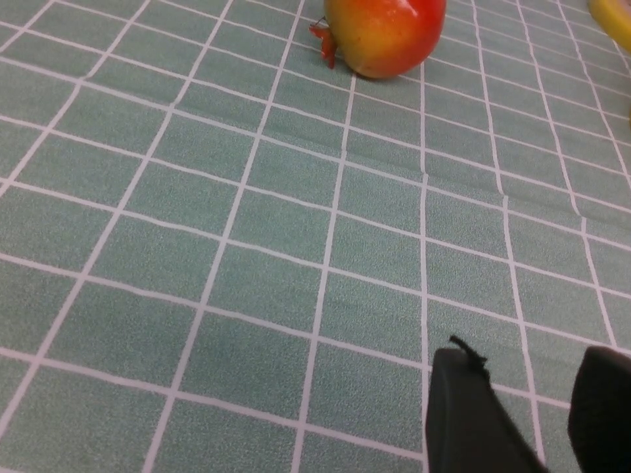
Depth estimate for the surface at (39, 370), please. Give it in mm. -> Around 199 millimeters.
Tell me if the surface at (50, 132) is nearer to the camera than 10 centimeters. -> nope
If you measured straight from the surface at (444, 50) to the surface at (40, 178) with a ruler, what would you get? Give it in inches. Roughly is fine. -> It's about 12 inches.
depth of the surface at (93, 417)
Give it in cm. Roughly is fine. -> Looks like 19 centimeters.
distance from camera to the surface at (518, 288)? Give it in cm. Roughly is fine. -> Maybe 29 centimeters.
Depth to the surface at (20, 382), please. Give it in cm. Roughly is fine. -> The depth is 19 centimeters.
